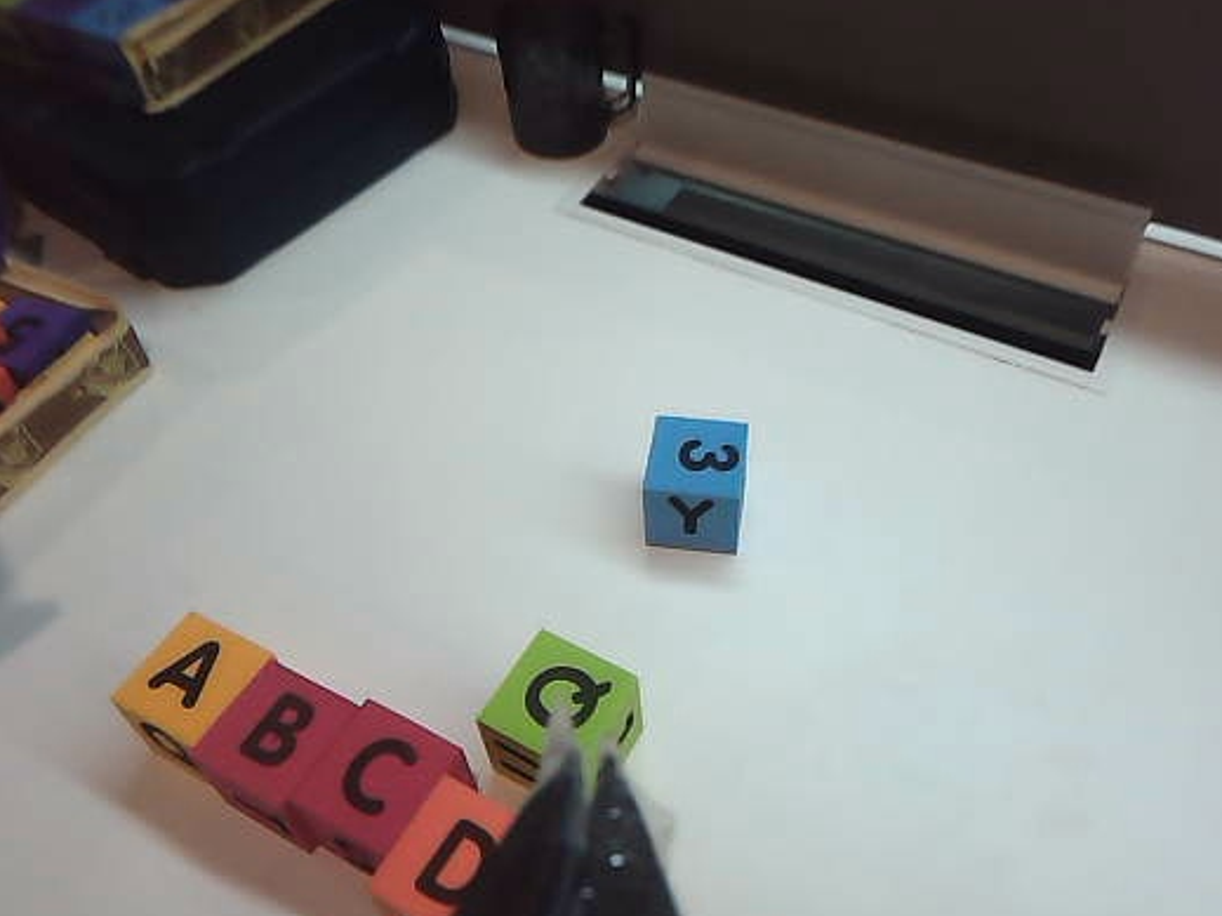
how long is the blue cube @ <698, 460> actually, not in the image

69 mm

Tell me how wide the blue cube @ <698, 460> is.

49 mm

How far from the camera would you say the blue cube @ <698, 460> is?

554 mm

